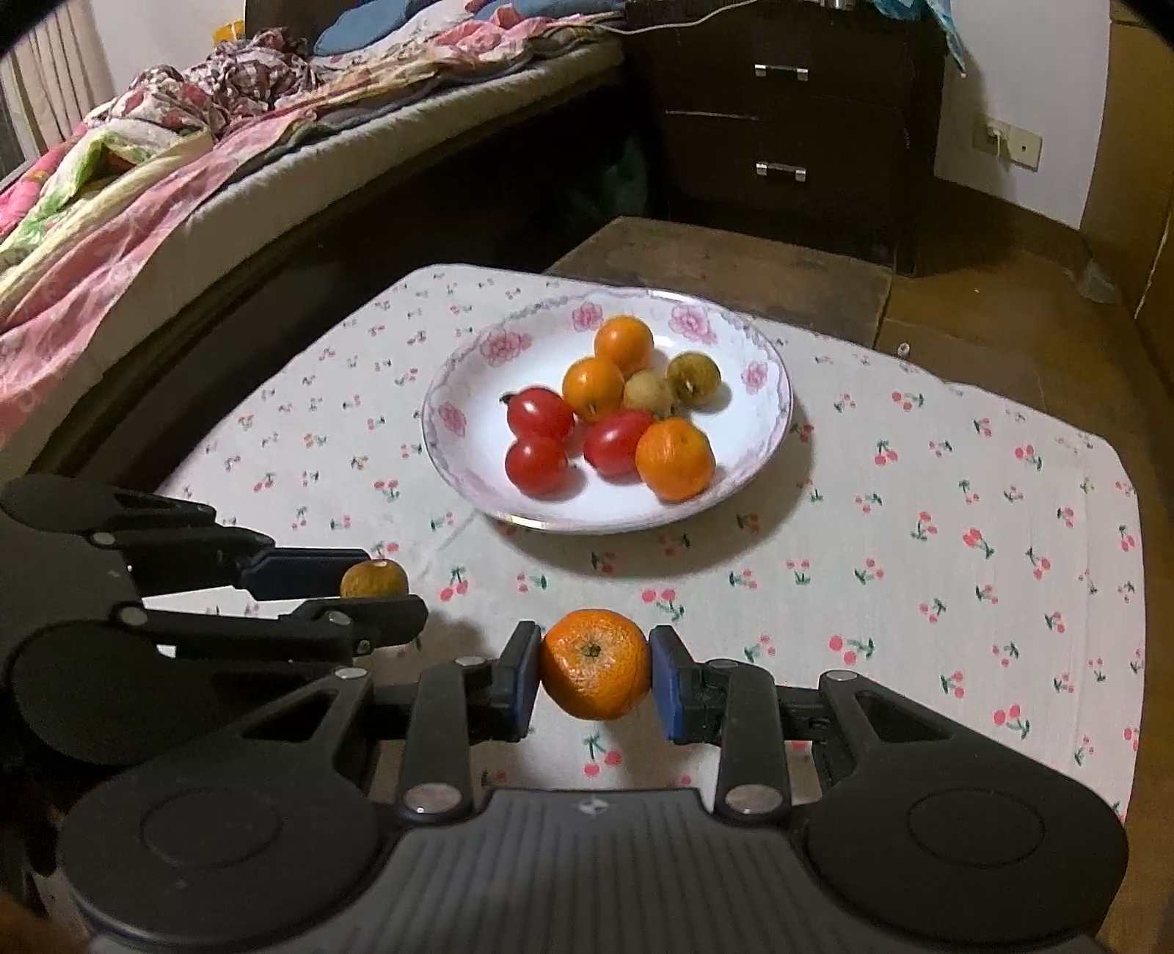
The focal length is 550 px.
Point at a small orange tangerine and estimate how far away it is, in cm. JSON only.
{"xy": [595, 665], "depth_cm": 13.2}
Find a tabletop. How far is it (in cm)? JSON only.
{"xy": [918, 588], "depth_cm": 20.7}
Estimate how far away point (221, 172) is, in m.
0.312
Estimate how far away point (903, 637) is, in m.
0.195
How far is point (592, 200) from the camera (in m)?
0.825
